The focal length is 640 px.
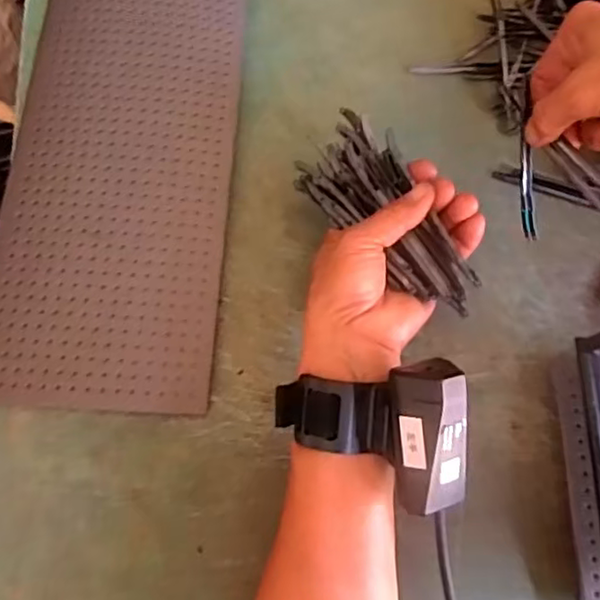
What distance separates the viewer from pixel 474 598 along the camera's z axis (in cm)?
37.6

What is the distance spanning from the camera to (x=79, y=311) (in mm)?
392

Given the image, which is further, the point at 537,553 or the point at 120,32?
the point at 120,32

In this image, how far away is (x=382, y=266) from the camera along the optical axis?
0.35 metres

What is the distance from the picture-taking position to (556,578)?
1.242ft

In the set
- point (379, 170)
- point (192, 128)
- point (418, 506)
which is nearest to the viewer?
point (418, 506)

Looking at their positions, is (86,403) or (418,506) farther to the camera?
(86,403)

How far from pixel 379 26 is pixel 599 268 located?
23.3 centimetres

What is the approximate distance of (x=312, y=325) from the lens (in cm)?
34.8

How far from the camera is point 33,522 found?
0.38m

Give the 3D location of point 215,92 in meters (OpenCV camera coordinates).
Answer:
(-0.058, -0.143, 0.422)

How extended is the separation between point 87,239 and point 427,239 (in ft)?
0.69

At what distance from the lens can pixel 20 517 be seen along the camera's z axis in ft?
1.24

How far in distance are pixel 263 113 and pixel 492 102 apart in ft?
0.54

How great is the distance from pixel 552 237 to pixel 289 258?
0.575 ft

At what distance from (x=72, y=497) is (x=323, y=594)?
0.511ft

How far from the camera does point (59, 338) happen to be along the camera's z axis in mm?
388

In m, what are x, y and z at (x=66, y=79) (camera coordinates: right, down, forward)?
(-0.159, -0.152, 0.421)

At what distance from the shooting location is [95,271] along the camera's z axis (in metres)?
0.40

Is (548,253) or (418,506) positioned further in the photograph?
(548,253)

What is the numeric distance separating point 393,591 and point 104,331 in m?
0.21

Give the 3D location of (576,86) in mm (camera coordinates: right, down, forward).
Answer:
(136, -106, 302)

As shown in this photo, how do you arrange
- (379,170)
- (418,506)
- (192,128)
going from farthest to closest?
1. (192,128)
2. (379,170)
3. (418,506)
